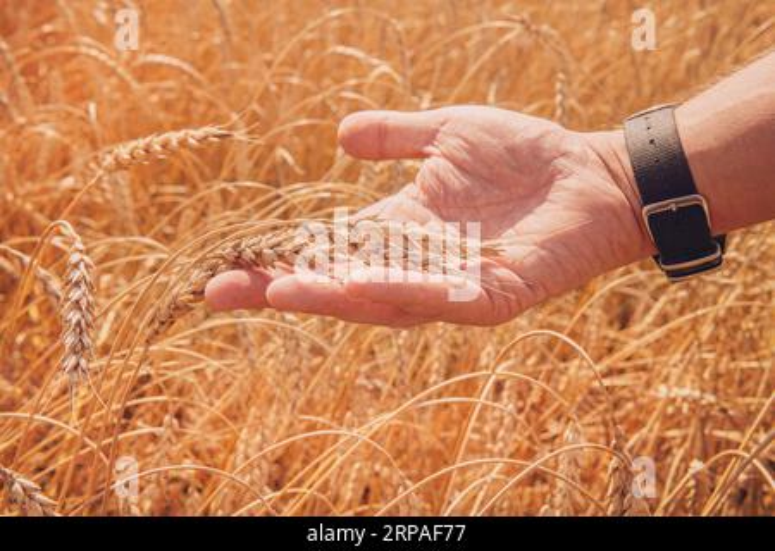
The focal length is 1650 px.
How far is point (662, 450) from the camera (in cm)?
112.3
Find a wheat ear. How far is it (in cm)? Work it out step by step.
Position in the image: (78, 314)
Edges: (71, 390), (80, 238)
Span in pixels = √((80 - 71)² + (390 - 238)²) = 152 px
Actual span ≈ 7.0 cm
Distance from the camera = focal length · actual span / span in pixels = 1650 · 7.0 / 152 = 76.0 cm
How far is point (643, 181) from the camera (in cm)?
94.7
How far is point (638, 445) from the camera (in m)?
1.074
